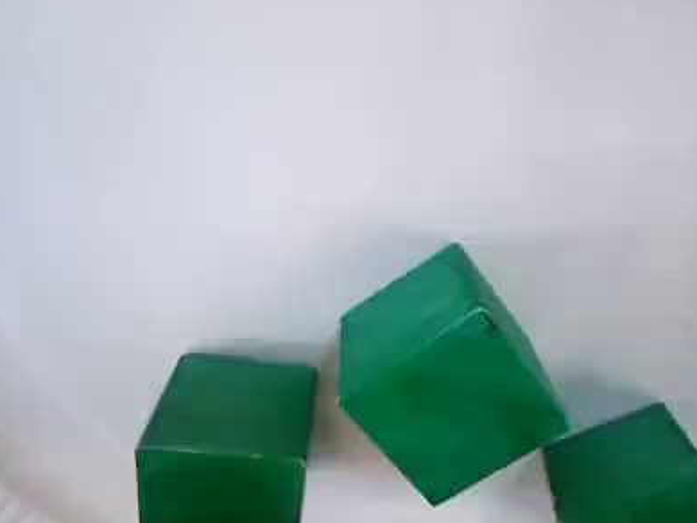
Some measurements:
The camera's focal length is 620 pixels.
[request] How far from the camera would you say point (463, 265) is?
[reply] 89 millimeters
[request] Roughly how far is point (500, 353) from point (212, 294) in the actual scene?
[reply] 44 millimeters
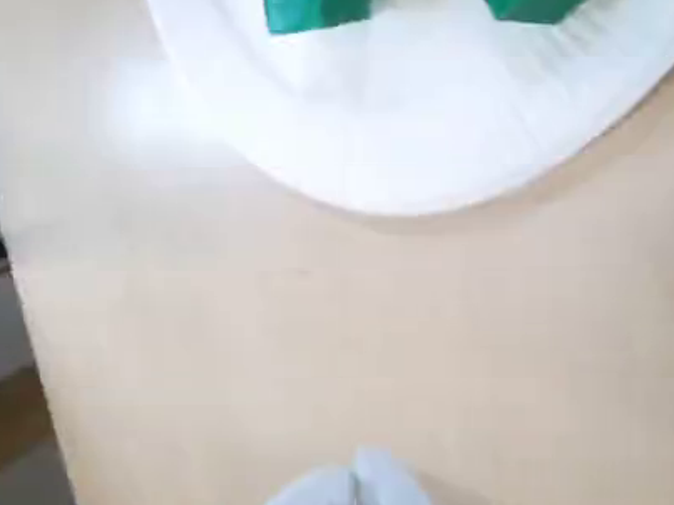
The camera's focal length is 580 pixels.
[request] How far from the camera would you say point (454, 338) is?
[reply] 161 millimeters
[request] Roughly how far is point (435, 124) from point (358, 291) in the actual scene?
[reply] 55 millimeters
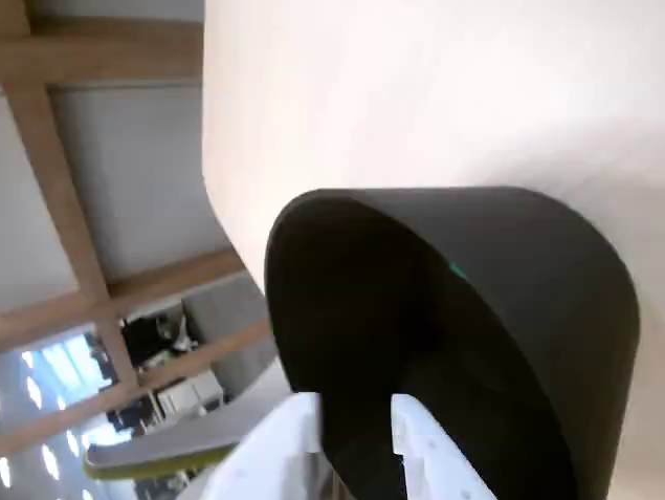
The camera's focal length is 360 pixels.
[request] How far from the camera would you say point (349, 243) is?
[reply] 172 millimeters
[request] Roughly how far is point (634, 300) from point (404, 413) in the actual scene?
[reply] 80 millimeters
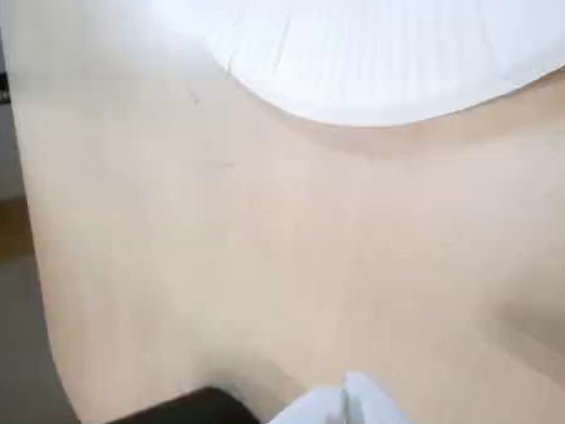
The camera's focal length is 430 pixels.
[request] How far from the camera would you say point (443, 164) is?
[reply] 95 millimeters
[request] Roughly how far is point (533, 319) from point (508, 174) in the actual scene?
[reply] 29 millimeters
